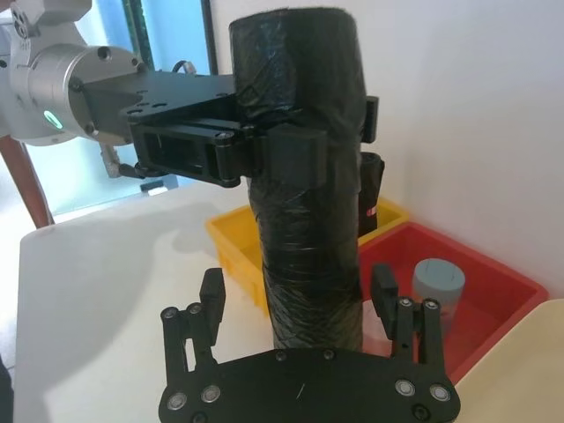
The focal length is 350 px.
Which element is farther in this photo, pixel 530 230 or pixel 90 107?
pixel 530 230

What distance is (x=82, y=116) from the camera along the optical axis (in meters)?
0.196

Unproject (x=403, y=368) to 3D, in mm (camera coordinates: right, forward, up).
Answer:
(37, 107, -49)

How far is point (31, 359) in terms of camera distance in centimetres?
40.4

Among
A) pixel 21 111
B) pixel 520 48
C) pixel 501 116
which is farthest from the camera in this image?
pixel 501 116

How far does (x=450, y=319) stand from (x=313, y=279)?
10.92 inches

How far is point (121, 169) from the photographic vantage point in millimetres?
247

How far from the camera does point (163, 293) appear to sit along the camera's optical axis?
0.476m

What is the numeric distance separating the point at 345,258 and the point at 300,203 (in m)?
0.040

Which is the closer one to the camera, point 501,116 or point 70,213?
point 501,116

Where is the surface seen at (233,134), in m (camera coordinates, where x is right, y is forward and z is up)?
(-0.018, 0.125, 0.028)

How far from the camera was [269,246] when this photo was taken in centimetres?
16.2

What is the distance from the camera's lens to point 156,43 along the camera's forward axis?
1.387m

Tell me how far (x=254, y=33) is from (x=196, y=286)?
41.0 cm

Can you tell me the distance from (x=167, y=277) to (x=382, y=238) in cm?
30.6

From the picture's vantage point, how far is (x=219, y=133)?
12.7 cm

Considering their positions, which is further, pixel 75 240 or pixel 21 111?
pixel 75 240

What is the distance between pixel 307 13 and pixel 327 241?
89mm

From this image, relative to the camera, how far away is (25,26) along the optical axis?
0.206 meters

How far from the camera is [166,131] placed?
0.131 metres

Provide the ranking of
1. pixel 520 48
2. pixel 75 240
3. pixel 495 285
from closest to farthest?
pixel 520 48 → pixel 495 285 → pixel 75 240

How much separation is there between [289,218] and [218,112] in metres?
0.056

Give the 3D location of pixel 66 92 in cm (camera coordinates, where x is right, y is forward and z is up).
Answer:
(-11.9, 18.8, 6.5)
